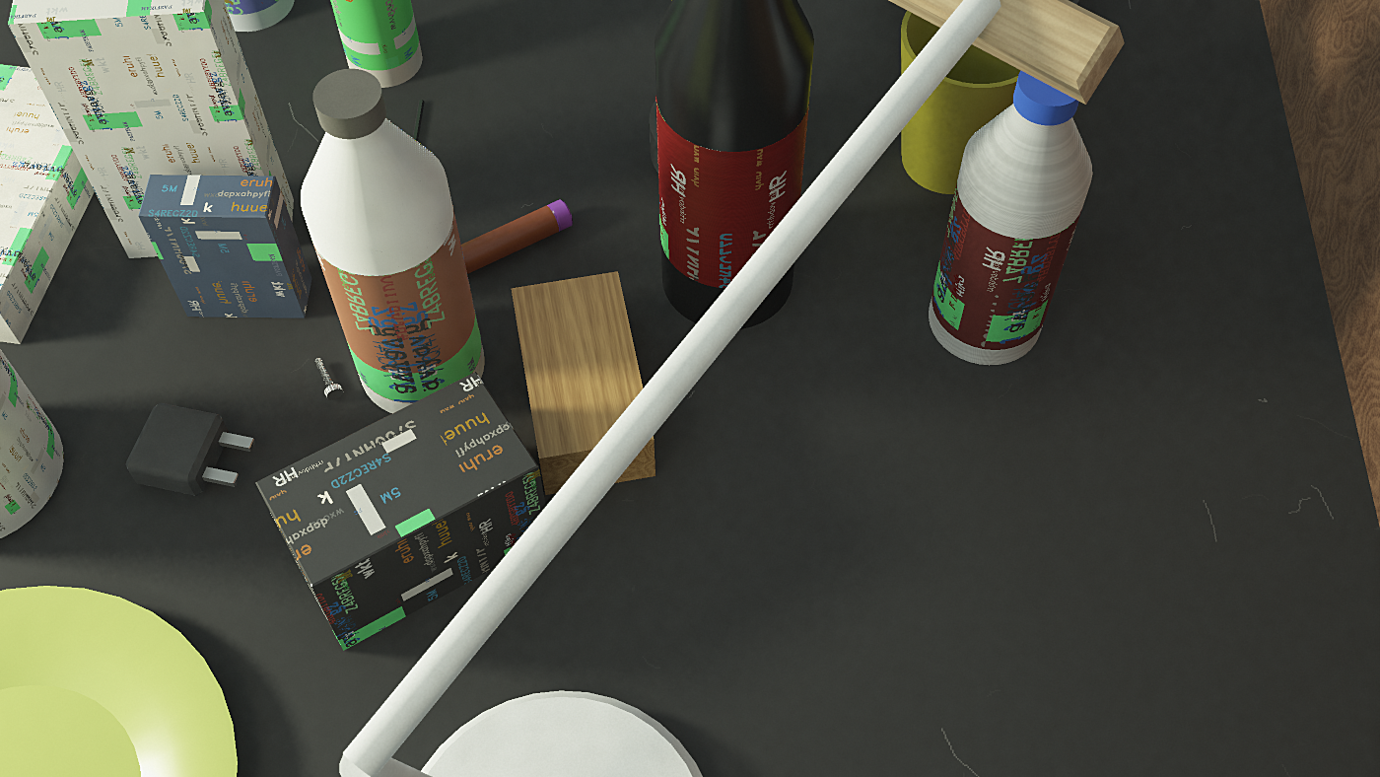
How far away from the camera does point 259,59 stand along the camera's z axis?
0.97 meters

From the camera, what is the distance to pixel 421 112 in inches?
36.88

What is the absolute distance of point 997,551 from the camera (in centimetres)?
77.4

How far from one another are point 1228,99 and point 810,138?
10.49 inches

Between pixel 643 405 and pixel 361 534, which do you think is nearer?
pixel 643 405

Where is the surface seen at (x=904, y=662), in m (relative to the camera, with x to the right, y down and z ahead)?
(0.106, 0.135, 0.741)

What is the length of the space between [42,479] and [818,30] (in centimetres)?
54.3

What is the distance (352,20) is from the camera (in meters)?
0.91

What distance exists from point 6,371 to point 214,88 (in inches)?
6.90

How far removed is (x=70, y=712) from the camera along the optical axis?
725mm

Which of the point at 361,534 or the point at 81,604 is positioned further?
the point at 81,604

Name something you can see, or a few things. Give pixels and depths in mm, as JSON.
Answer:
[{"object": "box", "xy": [227, 245], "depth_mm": 799}]

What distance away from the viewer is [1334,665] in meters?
0.74

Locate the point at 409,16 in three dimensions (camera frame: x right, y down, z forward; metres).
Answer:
(-0.173, -0.230, 0.925)

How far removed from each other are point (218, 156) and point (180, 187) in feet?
0.11

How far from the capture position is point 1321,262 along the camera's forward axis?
87.1 centimetres

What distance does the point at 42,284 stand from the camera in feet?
2.82

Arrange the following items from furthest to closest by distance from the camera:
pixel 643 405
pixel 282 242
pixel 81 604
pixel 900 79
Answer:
1. pixel 282 242
2. pixel 81 604
3. pixel 900 79
4. pixel 643 405
